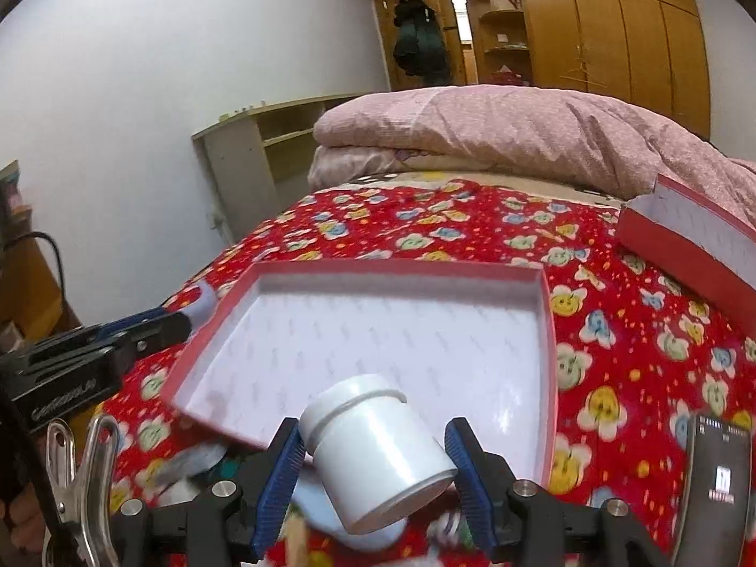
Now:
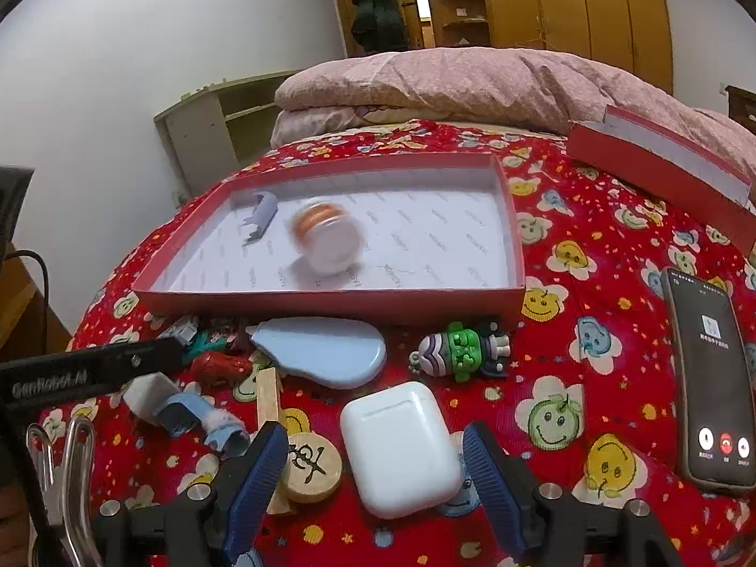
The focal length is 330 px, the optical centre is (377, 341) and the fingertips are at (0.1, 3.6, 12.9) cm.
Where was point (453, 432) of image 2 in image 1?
out of view
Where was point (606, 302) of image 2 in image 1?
[626, 466]
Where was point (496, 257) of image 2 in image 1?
[529, 407]
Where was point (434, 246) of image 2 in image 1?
[468, 389]
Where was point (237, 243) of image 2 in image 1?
[266, 343]
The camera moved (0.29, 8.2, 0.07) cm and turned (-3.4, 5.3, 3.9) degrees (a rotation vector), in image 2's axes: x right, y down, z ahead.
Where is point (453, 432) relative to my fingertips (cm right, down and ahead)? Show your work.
Match in image 1: out of view, so can't triangulate
Depth ~ 14.3 cm
Right of the camera ~ 3.5 cm
Down from the camera ~ 4.1 cm
Offset = (right, down, depth) - fingertips = (3.5, 4.1, 14.3) - (0.1, 3.6, 12.9) = (3.4, 0.5, 1.4) cm
Between the fingers? maybe
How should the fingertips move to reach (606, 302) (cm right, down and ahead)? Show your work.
Match in image 1: (626, 466)
Lens distortion: too large to triangulate
Depth ~ 16.5 cm
Right of the camera ~ 14.0 cm
Down from the camera ~ -2.4 cm
Offset = (right, down, depth) - fingertips = (14.0, -2.4, 16.5) - (0.1, 3.6, 12.9) = (13.9, -6.0, 3.6) cm
Between the fingers? no
